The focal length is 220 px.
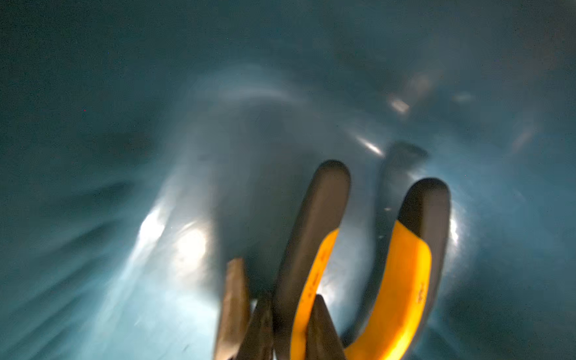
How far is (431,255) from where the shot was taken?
0.073 meters

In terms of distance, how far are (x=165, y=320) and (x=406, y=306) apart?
0.102 meters

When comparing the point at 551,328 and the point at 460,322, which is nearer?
the point at 551,328

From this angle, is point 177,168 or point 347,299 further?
point 347,299

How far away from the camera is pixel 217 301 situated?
0.329ft

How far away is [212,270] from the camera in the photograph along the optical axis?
97mm

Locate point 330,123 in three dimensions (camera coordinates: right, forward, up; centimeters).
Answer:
(1.7, 8.6, 2.1)

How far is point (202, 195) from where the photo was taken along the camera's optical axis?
89 mm

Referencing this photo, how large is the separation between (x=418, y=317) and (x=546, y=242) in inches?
2.07

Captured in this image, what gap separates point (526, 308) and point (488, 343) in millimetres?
20

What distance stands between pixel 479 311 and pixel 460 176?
0.182 ft

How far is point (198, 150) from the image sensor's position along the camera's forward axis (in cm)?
8.5

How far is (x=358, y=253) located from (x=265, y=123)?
0.224 ft

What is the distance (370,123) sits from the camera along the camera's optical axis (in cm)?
8.6

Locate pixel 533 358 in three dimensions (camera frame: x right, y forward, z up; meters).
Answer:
(0.086, 0.075, -0.059)

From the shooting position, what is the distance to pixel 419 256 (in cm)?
7.3

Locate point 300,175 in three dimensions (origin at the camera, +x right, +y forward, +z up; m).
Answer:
(0.005, 0.090, 0.002)

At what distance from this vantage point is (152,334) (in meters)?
0.102

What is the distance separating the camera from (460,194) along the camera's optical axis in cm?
9.5
